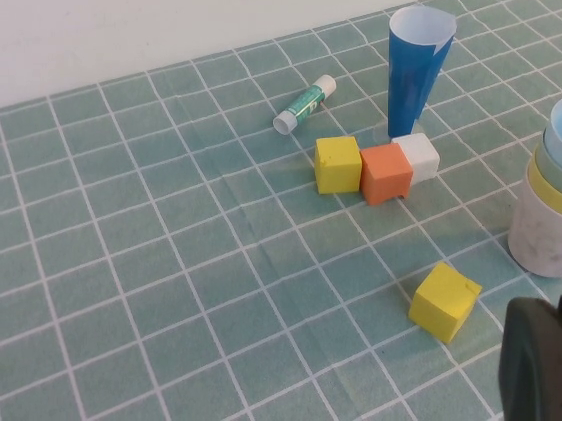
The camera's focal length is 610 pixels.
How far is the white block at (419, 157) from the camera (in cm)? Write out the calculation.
Actual size ~ 4.3 cm
Opposite edges: (409, 134), (429, 178)
Apparent size = sqrt((429 - 409)**2 + (178 - 134)**2) = 48 px
Distance from the camera = focal length * actual size / apparent size = 610 * 4.3 / 48 = 54.6 cm
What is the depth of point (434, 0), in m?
0.77
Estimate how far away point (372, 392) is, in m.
0.42
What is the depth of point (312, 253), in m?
0.49
